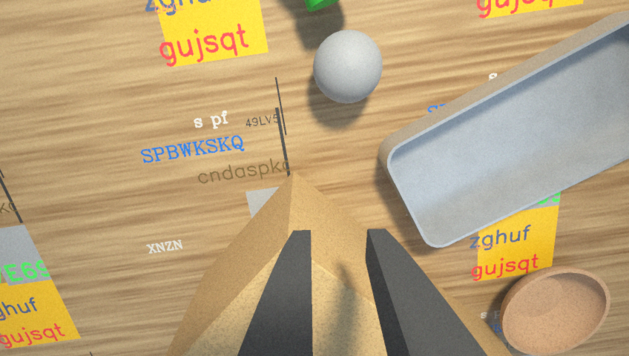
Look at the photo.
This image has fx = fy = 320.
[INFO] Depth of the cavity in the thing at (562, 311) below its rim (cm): 2.1 cm
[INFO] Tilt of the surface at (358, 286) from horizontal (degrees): 90 deg
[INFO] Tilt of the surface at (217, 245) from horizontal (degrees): 0 deg
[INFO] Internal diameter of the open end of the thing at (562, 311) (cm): 8.2 cm
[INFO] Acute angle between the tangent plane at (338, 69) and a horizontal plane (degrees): 22 deg
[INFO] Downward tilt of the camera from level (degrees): 71 deg
